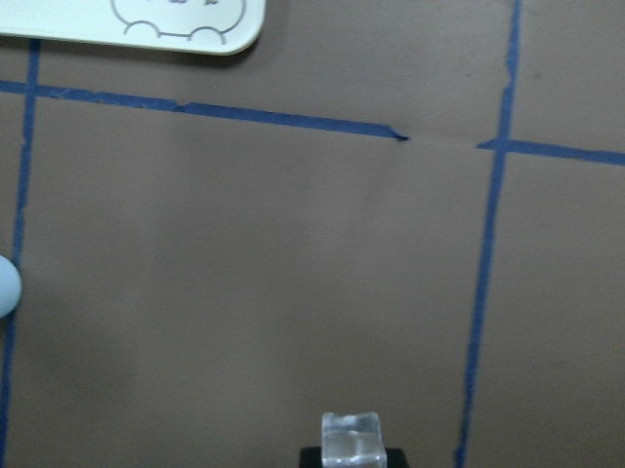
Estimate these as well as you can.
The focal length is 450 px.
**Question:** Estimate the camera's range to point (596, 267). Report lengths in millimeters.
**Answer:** 363 mm

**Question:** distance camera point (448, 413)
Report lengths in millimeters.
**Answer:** 375 mm

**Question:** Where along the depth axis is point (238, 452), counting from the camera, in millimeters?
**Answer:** 387 mm

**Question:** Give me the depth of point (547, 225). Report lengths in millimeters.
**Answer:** 364 mm

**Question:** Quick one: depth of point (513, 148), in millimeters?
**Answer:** 363 mm

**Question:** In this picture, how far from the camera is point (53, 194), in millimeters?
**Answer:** 387 mm

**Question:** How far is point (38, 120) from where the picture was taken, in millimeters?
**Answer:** 385 mm

